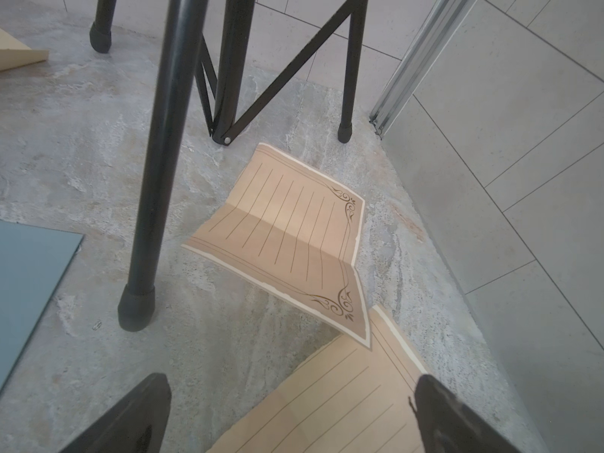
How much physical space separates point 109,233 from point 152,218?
83 millimetres

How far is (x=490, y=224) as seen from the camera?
11.51 inches

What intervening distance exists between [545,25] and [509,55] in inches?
1.20

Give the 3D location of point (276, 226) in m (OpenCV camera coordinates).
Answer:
(-0.025, 0.001, 0.236)

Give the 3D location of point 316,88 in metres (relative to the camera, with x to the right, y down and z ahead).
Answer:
(0.022, -0.218, 0.448)

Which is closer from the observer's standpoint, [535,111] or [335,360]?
[335,360]

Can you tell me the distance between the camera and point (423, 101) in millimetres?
374

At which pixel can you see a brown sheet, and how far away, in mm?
(328,404), 162 mm

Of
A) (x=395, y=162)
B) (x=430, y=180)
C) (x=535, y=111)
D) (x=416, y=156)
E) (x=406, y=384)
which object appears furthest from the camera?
(x=395, y=162)

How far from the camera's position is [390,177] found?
0.378m

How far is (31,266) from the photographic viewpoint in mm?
145

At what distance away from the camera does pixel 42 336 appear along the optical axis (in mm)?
128

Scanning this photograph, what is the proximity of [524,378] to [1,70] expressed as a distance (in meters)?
0.564

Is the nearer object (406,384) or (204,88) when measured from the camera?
(406,384)

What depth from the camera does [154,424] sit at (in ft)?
0.258

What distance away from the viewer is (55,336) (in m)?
0.130

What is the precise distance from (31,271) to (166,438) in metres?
0.124

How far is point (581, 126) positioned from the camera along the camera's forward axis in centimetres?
24.2
